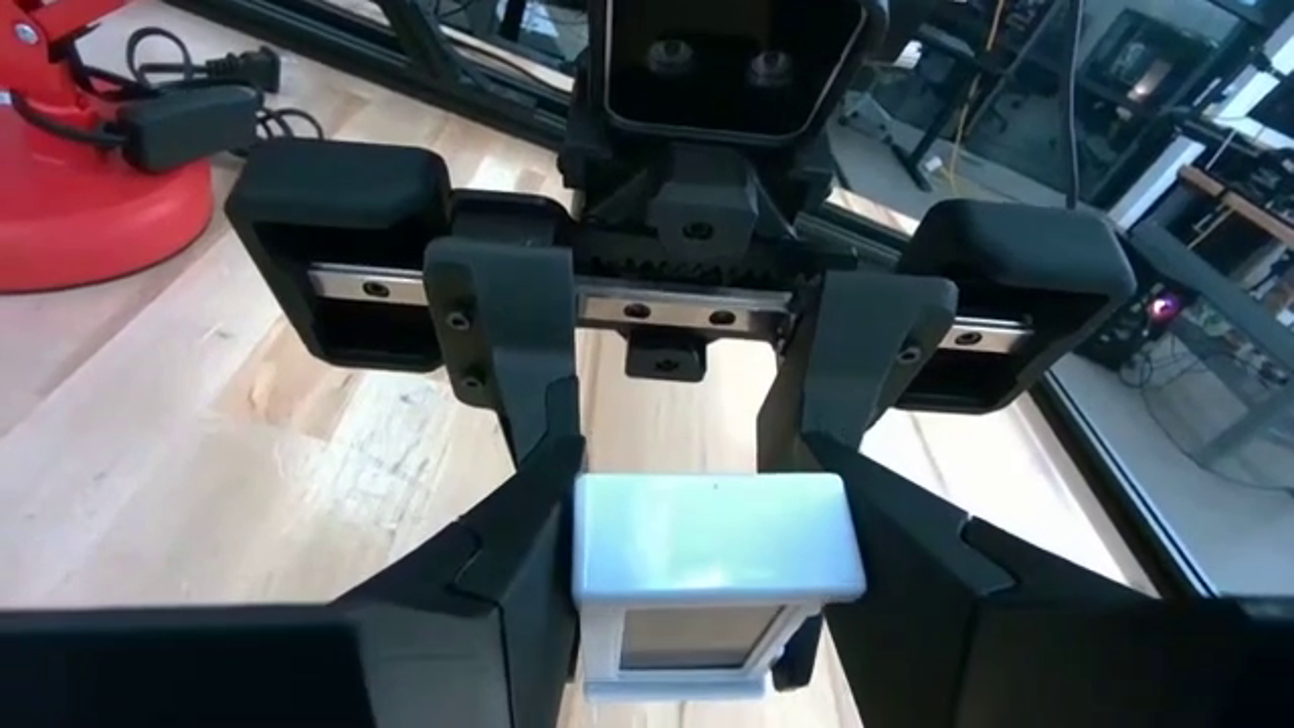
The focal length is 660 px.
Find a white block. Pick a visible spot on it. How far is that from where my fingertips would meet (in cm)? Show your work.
Where the fingertips would meet: pixel (710, 473), depth ≈ 10.9 cm
White block: pixel (716, 557), depth ≈ 8.1 cm
Ahead = object depth - fingertip depth = 8.1 - 10.9 = -2.8 cm
Right of the fingertips ≈ -0.2 cm
Down from the fingertips ≈ 0.6 cm
Straight-line distance = sqrt(ahead^2 + right^2 + down^2) = sqrt((-2.8)^2 + (-0.2)^2 + 0.6^2) = 2.9 cm
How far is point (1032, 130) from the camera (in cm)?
392.6
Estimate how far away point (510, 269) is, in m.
0.127
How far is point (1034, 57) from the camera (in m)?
3.719
